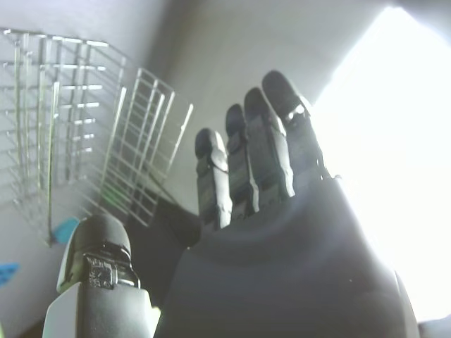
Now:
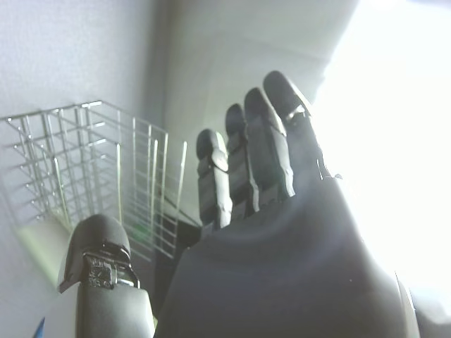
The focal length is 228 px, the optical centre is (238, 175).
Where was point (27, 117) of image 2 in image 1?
[26, 35]
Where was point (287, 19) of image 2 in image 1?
[310, 12]
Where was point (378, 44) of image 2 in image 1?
[387, 57]
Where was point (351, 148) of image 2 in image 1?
[340, 151]
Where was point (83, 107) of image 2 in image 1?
[87, 43]
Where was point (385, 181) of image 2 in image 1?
[362, 189]
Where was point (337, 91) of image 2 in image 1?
[340, 94]
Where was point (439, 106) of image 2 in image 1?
[425, 128]
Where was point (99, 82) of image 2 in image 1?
[109, 22]
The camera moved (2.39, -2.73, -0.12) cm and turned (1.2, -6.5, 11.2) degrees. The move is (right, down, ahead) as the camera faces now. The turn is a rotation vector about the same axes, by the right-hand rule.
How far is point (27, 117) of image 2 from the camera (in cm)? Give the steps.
Match in image 1: (26, 35)
Lens distortion: too large to triangulate
Depth by eye ≈ 23.4 cm
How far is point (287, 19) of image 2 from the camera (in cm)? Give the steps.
Match in image 1: (310, 12)
Lens distortion: small
Corrected for the turn = (310, 12) rotated by (-1.2, 6.5, -11.2) degrees = (304, 0)
Shift in y = 0 − 19 = -19 px
Pixels from centre = 0 − 175 = -175 px
Depth = (focal length × move down − pixels from centre × move ahead) / shift = (228 × (-2.73) − (-175) × (-0.12)) / (-19) = (-622.44 − 21) / (-19) = -643.44 / (-19) = 33.9 cm
